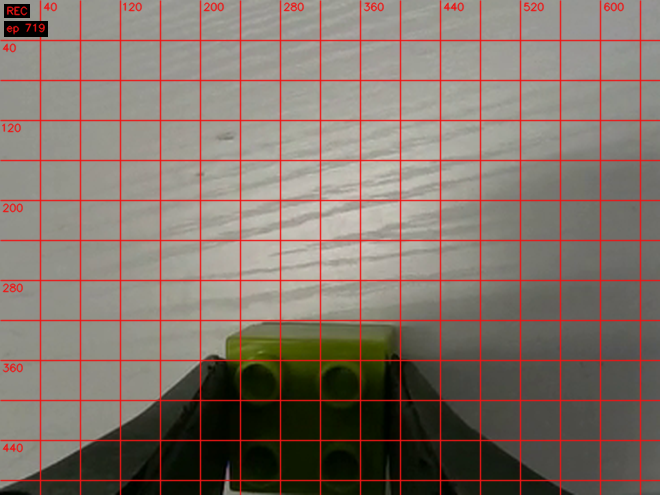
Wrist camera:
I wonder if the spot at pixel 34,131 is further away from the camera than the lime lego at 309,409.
Yes.
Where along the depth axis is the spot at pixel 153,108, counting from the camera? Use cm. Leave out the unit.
16.1
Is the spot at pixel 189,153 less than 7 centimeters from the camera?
No.
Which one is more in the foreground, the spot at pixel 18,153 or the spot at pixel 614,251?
spot at pixel 614,251
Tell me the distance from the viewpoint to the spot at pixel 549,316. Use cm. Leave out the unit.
14.2
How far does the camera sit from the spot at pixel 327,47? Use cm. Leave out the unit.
15.1
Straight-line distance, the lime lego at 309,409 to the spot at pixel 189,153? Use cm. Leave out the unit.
6.5
